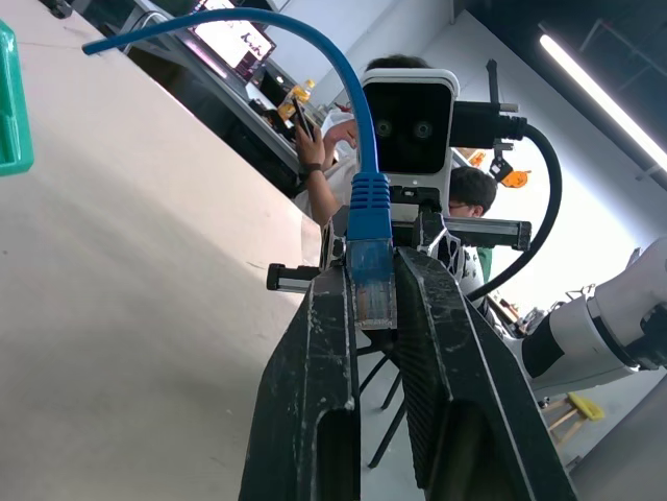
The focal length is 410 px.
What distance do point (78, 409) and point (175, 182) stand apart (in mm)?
278

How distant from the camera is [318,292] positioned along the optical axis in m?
0.079

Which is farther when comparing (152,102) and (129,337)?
(152,102)

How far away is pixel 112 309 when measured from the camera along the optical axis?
222 mm

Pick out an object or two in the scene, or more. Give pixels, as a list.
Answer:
- long bright ceiling light strip (603, 99)
- lit screen (242, 43)

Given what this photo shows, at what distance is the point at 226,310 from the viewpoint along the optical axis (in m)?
0.302

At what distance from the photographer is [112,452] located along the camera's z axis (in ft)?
0.542

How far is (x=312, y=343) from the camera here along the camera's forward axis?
0.213 feet

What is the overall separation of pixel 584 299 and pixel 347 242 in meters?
0.271

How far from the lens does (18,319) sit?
0.178 meters

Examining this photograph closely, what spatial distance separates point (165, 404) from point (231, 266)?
0.564 ft

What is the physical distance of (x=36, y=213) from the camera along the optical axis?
0.765 ft

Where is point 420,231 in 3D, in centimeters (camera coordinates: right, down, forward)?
(3.5, -0.9, 16.8)

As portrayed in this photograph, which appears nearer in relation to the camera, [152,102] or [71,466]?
[71,466]

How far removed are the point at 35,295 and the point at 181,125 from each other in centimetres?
41.8

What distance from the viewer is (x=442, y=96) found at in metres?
0.175

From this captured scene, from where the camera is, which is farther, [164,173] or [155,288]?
[164,173]

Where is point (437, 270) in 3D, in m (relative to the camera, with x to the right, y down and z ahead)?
(0.022, 0.004, 0.086)
